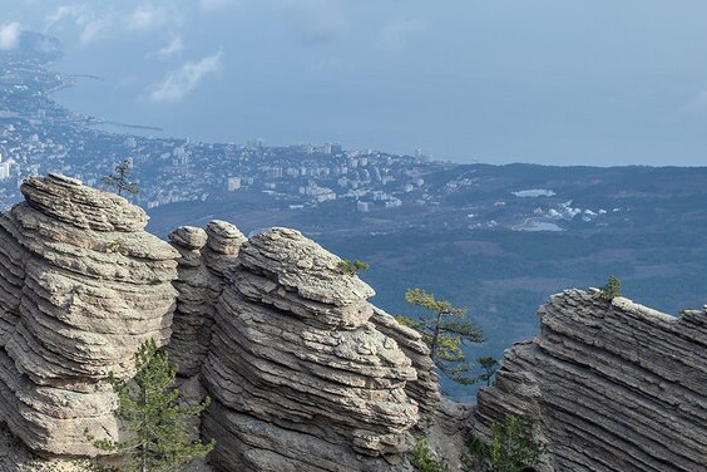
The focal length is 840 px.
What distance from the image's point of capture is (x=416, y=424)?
108 ft

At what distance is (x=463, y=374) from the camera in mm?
37743

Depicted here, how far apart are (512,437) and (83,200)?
18.1 meters

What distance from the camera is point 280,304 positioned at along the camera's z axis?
31.3m

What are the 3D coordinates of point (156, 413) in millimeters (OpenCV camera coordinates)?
(-6147, 5496, 25426)

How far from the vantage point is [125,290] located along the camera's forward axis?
96.0 ft

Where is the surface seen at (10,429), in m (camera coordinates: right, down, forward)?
(-11.99, 6.77, 28.08)

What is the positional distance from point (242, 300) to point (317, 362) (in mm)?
3922

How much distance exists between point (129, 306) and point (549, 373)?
16.9m

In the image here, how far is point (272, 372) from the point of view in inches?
1204

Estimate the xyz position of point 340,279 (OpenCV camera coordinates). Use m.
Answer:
(-0.58, 1.62, 31.59)

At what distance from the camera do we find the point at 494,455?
31430mm

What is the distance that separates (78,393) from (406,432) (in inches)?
468

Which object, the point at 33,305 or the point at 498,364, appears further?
the point at 498,364

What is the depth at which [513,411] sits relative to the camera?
34504mm

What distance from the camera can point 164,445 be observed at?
83.9 feet

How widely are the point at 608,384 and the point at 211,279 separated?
624 inches

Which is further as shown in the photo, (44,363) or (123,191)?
(123,191)

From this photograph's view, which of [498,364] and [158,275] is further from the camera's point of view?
[498,364]

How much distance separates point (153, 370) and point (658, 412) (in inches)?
727

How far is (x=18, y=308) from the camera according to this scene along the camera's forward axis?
29.5 meters
